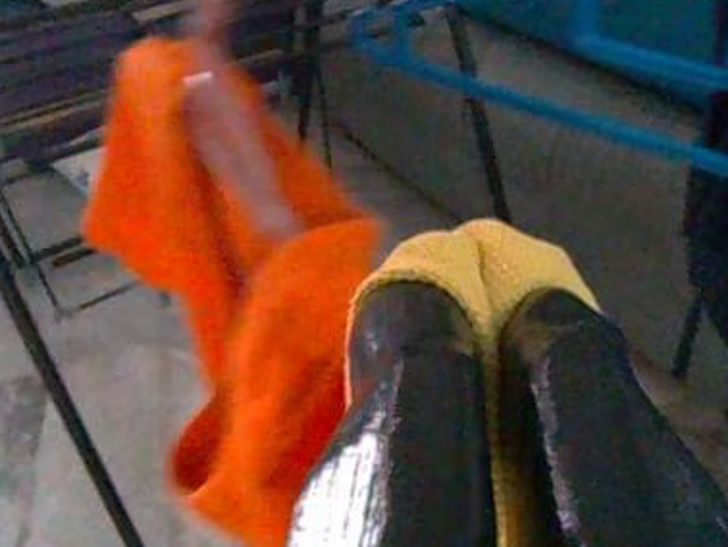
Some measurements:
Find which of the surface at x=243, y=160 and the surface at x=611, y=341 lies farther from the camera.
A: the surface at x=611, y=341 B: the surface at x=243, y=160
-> B: the surface at x=243, y=160
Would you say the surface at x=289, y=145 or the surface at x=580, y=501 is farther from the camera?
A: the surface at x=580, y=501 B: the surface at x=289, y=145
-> B: the surface at x=289, y=145
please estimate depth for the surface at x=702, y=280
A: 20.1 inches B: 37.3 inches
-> A: 20.1 inches
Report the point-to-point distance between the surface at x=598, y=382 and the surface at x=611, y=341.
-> 0.4 inches
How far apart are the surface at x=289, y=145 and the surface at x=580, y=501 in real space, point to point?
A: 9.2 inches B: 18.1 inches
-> A: 9.2 inches
